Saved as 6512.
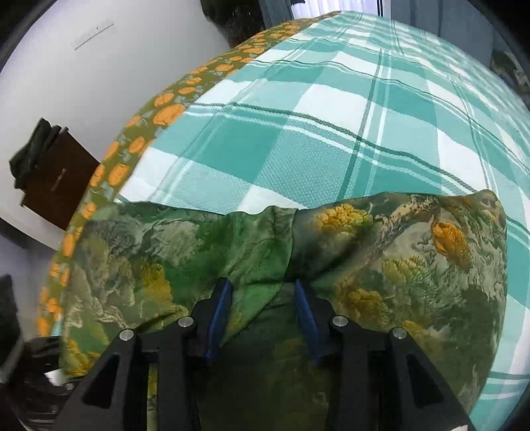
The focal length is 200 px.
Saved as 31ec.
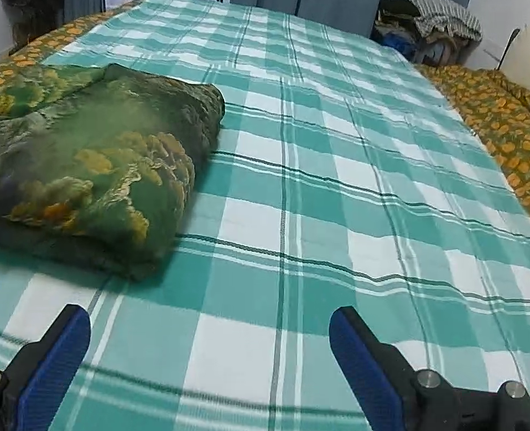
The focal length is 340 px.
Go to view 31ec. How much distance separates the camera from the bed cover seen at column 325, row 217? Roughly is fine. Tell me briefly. It's about 17 inches away.
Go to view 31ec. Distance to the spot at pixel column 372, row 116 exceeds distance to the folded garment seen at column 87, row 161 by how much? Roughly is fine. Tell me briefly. The gap is 18 inches.
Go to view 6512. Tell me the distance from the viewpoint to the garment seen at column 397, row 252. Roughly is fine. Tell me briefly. About 4 inches from the camera.
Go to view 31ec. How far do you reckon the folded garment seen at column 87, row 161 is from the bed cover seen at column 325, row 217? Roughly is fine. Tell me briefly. approx 11 inches
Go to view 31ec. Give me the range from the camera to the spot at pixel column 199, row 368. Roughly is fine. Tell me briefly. Estimated at 10 inches.
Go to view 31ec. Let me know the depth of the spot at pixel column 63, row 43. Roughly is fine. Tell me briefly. 28 inches, roughly.
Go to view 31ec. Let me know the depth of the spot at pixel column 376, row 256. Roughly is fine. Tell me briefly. The spot at pixel column 376, row 256 sits about 16 inches away.
